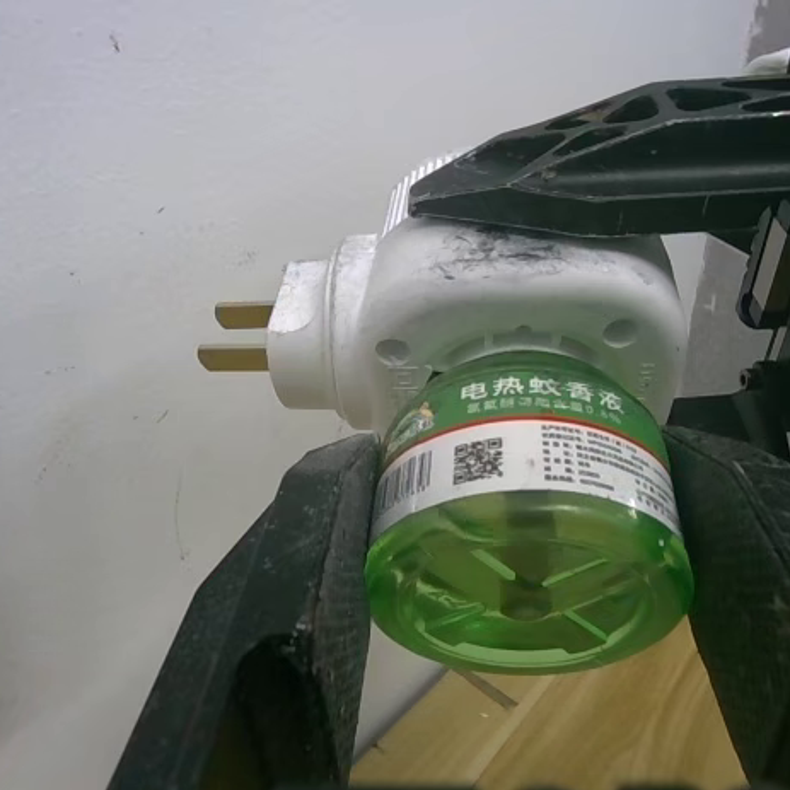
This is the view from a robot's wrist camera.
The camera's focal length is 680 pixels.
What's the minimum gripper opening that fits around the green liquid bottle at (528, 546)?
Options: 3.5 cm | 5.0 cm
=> 3.5 cm
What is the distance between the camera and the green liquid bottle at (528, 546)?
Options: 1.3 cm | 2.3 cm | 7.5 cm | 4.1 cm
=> 7.5 cm
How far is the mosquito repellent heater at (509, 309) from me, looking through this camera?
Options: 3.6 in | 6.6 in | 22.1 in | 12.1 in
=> 3.6 in
